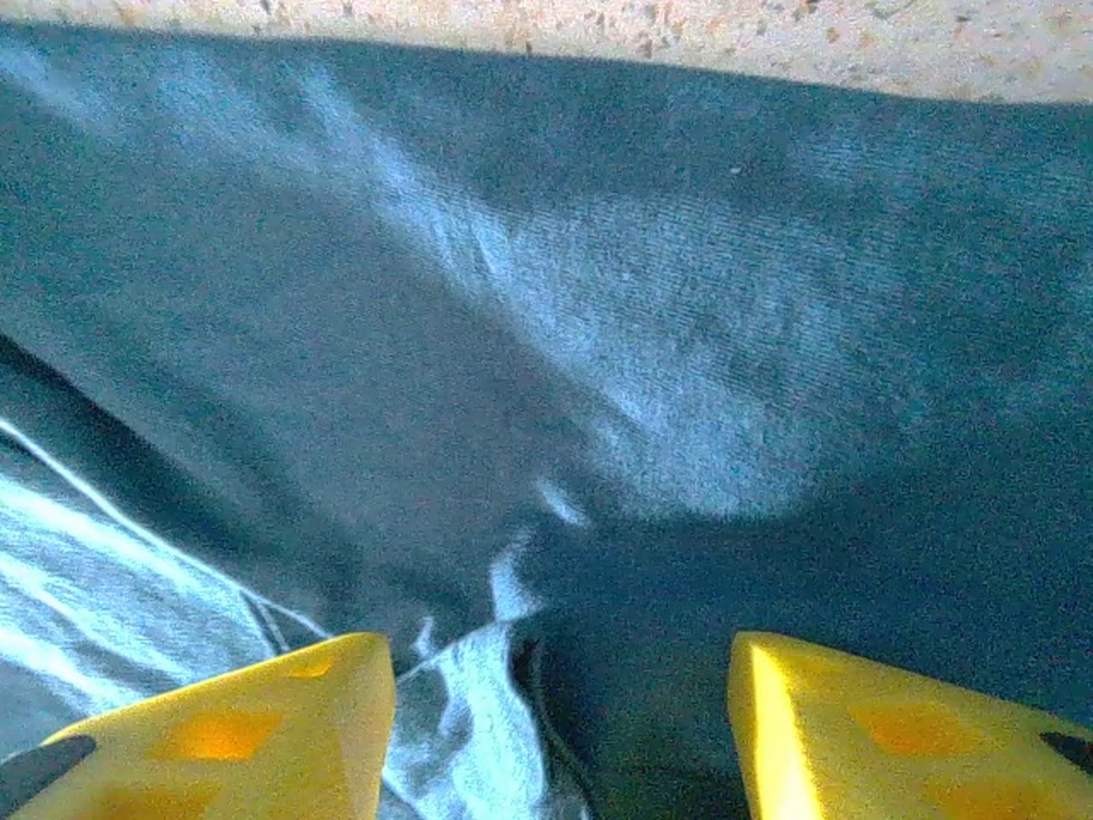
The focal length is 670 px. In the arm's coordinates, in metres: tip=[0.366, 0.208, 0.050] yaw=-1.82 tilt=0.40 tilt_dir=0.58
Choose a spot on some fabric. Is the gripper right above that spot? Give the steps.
Fabric: at (555, 374)
Where the gripper would land: (592, 604)
Gap right in the picture ≈ -0.011 m
Gap up in the picture ≈ 0.036 m
Picture right, in the arm's axes = (cos(yaw), sin(yaw)) = (cos(-1.82), sin(-1.82)) = (-0.247, -0.969)
Picture up, in the arm's axes = (-sin(yaw), cos(yaw)) = (0.969, -0.247)
Move = gap right · picture right + gap up · picture up = -0.011 · (-0.247, -0.969) + 0.036 · (0.969, -0.247) = (0.038, 0.002) m
New position = tip + move = (0.366, 0.208) + (0.038, 0.002) = (0.404, 0.210) m
Length of the move = √(0.038² + 0.002²) = 0.038 m
Lined up (within 0.02 m)? 0.038 ≥ 0.02, so no
